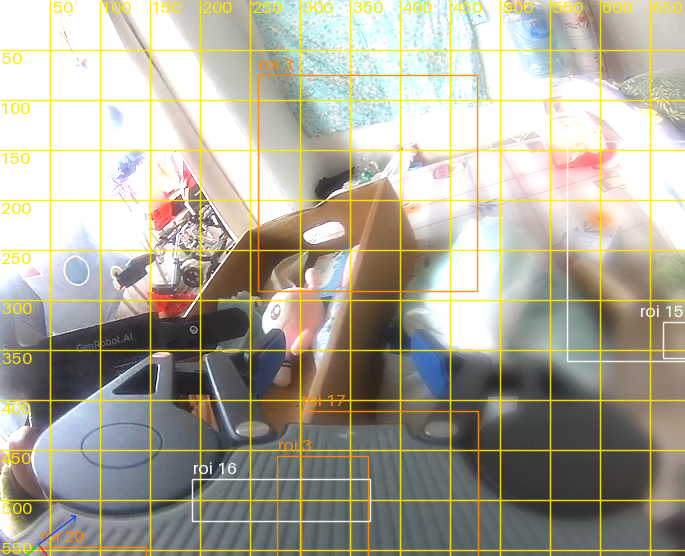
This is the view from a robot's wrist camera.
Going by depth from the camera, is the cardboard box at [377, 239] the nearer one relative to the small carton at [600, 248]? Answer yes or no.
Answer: no
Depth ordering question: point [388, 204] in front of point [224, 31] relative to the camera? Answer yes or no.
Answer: yes
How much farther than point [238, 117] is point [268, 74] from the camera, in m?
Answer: approximately 0.27m
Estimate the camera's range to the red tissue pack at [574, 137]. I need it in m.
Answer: approximately 0.41m
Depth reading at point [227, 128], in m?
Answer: approximately 1.55m
